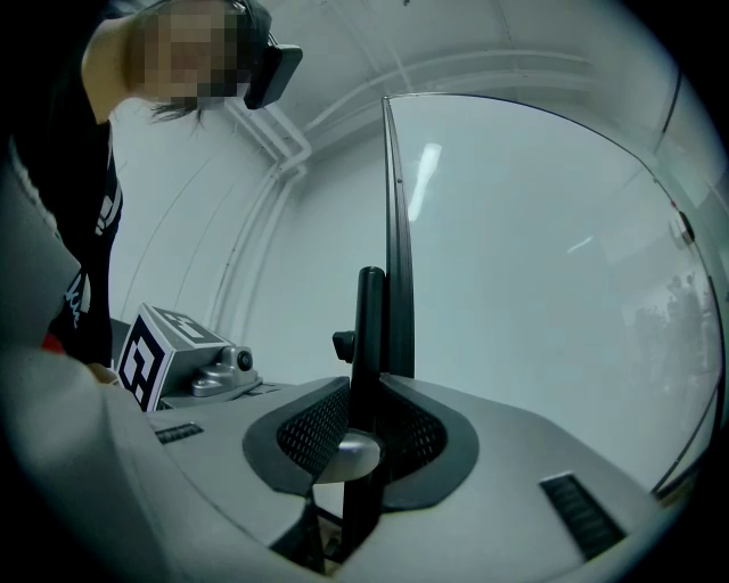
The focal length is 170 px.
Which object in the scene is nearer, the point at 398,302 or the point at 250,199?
the point at 398,302

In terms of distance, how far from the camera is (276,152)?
124.0 cm

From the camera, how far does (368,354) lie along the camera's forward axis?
0.110 m

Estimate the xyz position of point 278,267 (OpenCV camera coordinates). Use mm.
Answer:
(-740, -201, 1358)

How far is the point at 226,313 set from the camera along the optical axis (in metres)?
0.955

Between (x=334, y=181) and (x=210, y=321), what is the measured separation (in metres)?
1.530

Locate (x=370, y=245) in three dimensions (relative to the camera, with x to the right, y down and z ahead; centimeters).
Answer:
(2.7, -27.1, 100.5)

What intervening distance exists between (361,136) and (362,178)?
81.8cm

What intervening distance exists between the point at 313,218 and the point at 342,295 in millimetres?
841

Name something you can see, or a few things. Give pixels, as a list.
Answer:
- whiteboard [535, 286]

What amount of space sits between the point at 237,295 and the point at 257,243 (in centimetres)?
44.4

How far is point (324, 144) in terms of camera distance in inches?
59.46

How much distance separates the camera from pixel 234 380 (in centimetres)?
11.3

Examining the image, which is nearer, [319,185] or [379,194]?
[379,194]

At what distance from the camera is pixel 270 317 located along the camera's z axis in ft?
3.974

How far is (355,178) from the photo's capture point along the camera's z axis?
133.4 cm

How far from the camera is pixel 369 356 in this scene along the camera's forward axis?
0.359 ft

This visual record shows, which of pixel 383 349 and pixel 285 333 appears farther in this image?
pixel 285 333
